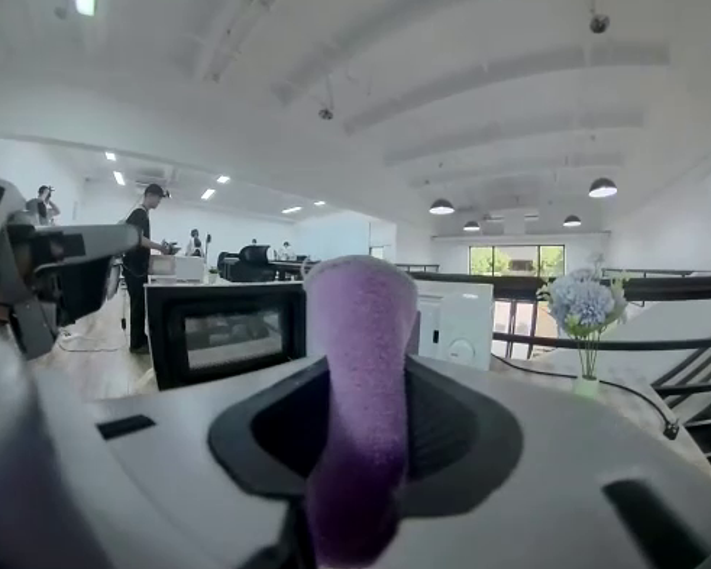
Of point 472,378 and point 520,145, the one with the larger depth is point 520,145.
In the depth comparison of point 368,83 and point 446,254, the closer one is point 368,83.
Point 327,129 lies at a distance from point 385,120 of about 1.15 m.
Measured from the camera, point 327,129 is 3.53 m away.
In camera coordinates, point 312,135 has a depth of 3.38 m.
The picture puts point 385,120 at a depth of 3.16 m.
